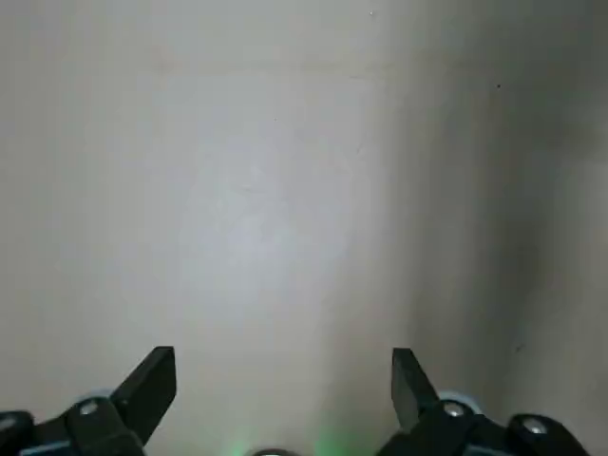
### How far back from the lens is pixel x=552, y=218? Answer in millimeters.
Approx. 525 millimetres

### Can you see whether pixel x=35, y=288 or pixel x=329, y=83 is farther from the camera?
Pixel x=35, y=288

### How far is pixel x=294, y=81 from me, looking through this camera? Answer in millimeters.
Approx. 501 millimetres

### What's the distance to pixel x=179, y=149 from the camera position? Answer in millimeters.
Approx. 538 millimetres

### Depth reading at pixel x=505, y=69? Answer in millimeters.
Approx. 478 millimetres

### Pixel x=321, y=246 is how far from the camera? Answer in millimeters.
Approx. 561 millimetres

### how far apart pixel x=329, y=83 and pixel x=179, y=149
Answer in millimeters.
Approx. 235 millimetres

